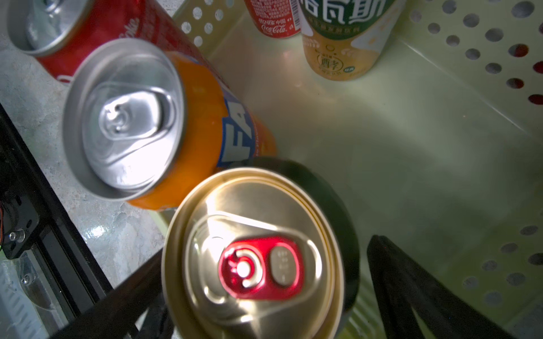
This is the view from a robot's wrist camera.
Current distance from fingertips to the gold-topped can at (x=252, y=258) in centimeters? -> Roughly 4.2cm.
